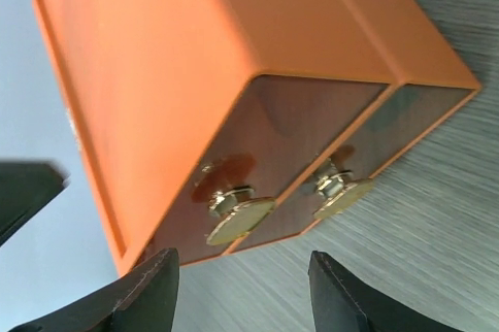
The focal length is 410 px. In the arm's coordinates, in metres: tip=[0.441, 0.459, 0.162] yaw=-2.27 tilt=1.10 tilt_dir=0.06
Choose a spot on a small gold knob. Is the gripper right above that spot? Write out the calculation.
Small gold knob: pixel (341, 191)
Going straight down, the gripper lands at: (435, 214)
Error right in the picture ≈ -0.031 m
Error up in the picture ≈ 0.013 m
Picture right, in the arm's axes = (cos(yaw), sin(yaw)) = (cos(-2.27), sin(-2.27)) = (-0.644, -0.765)
Picture up, in the arm's axes = (-sin(yaw), cos(yaw)) = (0.765, -0.644)
Move = error right · picture right + error up · picture up = -0.031 · (-0.644, -0.765) + 0.013 · (0.765, -0.644) = (0.030, 0.015) m
Goal = tip + move = (0.441, 0.459) + (0.030, 0.015) = (0.471, 0.474) m
Distance to move = √(0.030² + 0.015²) = 0.034 m
Lined up (within 0.02 m)? 0.034 ≥ 0.02, so no
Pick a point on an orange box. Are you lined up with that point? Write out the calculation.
Orange box: pixel (222, 79)
Going straight down, the gripper lands at: (435, 214)
Error right in the picture ≈ 0.008 m (measured in the arm's xy plane; from this camera angle, the point appears left of the landing spot)
Error up in the picture ≈ 0.060 m
Picture right, in the arm's axes = (cos(yaw), sin(yaw)) = (cos(-2.27), sin(-2.27)) = (-0.644, -0.765)
Picture up, in the arm's axes = (-sin(yaw), cos(yaw)) = (0.765, -0.644)
Move = error right · picture right + error up · picture up = 0.008 · (-0.644, -0.765) + 0.060 · (0.765, -0.644) = (0.041, -0.045) m
Goal = tip + move = (0.441, 0.459) + (0.041, -0.045) = (0.482, 0.414) m
Distance to move = √(0.041² + (-0.045)²) = 0.061 m
Lined up (within 0.02 m)? 0.061 ≥ 0.02, so no
